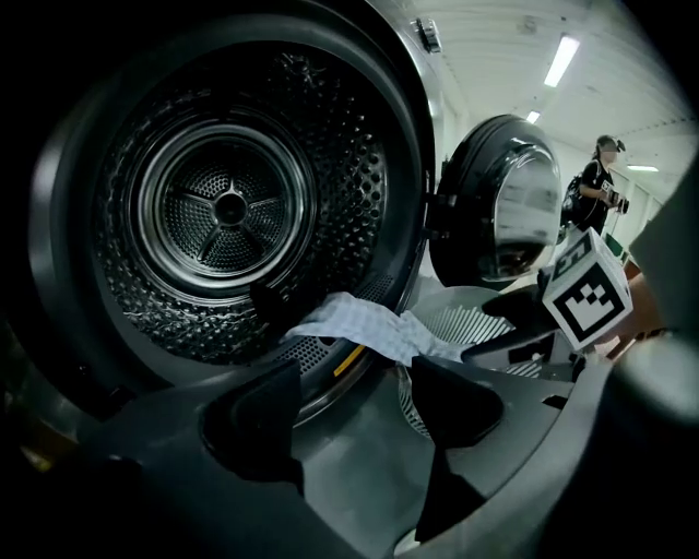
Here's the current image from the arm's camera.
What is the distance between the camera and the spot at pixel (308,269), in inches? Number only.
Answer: 24.0
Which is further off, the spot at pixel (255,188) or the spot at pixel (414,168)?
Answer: spot at pixel (255,188)
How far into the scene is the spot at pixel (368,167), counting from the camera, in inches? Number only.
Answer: 14.5
